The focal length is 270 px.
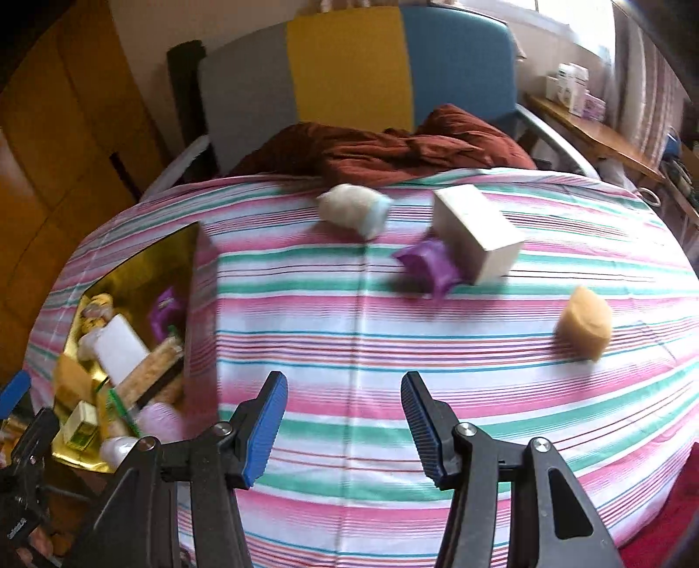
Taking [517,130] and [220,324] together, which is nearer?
[220,324]

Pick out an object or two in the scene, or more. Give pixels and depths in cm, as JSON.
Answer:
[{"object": "purple packet", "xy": [428, 267], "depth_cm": 23.4}, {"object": "brown blanket", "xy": [385, 149], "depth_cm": 33.1}, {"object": "white box", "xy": [476, 232], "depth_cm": 21.9}]

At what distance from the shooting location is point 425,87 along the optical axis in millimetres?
607

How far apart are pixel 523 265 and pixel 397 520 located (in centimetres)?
27.7

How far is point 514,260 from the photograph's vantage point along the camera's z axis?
0.756 feet

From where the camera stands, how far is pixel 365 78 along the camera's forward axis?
0.615 m

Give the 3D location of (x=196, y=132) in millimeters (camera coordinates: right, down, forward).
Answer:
(-623, -732, 839)

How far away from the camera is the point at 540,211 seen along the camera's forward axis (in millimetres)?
292

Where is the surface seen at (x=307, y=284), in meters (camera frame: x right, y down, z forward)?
(-0.036, -0.021, 0.269)

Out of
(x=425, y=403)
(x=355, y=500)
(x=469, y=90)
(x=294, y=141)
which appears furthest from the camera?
(x=469, y=90)

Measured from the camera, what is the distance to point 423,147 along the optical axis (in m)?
0.323

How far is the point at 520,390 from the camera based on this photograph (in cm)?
18.1

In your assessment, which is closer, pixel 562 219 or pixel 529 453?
pixel 529 453

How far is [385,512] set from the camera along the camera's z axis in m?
0.147

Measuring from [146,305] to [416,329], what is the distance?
0.347m

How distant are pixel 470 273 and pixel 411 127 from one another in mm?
735

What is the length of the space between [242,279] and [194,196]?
0.307 meters

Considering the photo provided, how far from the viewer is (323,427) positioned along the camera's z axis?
190 millimetres
